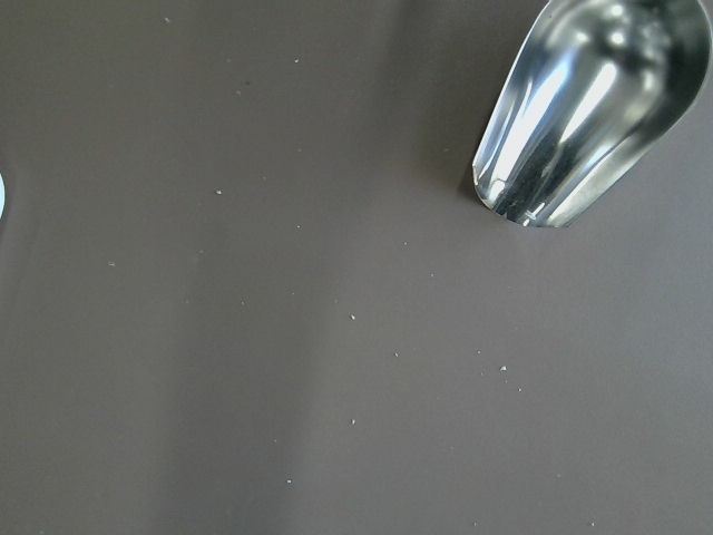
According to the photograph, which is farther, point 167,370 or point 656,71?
point 167,370

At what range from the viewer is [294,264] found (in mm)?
331

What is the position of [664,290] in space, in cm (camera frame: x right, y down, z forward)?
(19.2, 1.5, 32.3)

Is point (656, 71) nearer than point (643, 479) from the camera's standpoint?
Yes

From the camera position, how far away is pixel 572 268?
32.4cm

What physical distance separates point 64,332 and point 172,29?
20.8cm

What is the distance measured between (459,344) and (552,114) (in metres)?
0.150

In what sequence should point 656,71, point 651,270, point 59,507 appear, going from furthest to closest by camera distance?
point 59,507 → point 651,270 → point 656,71

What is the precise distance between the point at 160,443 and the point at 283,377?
95 millimetres

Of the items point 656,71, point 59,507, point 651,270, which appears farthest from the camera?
point 59,507

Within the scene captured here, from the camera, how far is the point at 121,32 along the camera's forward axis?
324 millimetres

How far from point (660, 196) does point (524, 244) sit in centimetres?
8.8

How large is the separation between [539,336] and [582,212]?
81 mm

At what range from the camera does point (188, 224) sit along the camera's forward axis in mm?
331

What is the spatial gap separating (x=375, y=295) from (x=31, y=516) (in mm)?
281

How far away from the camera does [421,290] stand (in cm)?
32.9

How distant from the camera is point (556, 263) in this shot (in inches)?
12.76

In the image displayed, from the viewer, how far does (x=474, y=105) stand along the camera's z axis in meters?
0.319

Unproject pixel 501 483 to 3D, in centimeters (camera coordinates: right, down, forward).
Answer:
(9.4, 14.2, 33.6)

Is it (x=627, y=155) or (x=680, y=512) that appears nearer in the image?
(x=627, y=155)

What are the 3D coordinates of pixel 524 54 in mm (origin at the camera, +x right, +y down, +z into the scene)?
(94, -120, 291)

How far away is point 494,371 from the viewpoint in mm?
331

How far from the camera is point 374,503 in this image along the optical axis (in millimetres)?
341
